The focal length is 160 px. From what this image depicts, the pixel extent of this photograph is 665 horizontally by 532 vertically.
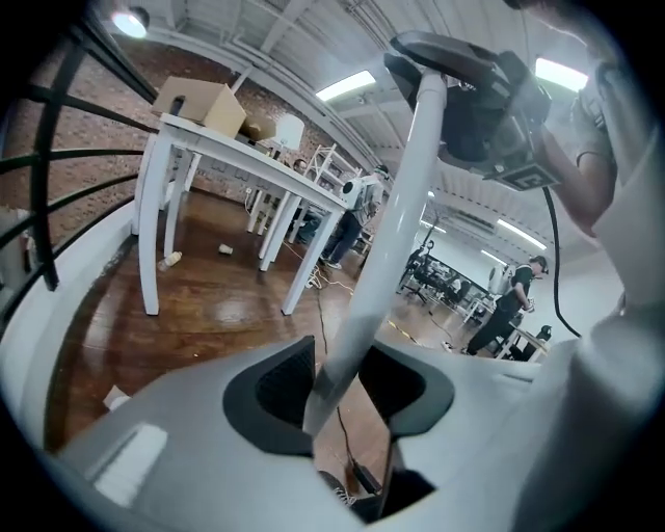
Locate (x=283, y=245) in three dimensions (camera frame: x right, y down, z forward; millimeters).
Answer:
(-695, -206, 2131)

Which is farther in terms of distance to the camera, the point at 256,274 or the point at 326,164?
the point at 326,164

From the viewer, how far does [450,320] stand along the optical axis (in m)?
2.89

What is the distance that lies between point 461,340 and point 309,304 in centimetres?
276.4

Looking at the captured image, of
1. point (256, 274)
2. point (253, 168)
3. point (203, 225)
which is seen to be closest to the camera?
point (253, 168)

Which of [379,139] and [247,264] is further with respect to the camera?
[379,139]

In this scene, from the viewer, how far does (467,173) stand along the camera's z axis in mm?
2600

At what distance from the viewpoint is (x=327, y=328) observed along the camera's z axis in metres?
1.04

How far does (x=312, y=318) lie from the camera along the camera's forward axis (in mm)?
1065

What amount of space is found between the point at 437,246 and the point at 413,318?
4065 millimetres

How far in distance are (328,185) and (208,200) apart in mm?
2676

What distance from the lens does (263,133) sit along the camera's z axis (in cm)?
58.5

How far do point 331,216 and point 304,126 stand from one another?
3413 millimetres

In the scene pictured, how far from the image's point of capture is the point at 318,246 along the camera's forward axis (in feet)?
2.76

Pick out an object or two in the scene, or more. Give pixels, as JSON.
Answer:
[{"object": "thin white pole", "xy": [384, 240]}]

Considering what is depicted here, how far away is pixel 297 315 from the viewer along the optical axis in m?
1.02

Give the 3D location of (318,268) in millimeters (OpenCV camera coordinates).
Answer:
(-186, 105, 2007)

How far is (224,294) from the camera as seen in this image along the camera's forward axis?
2.734ft
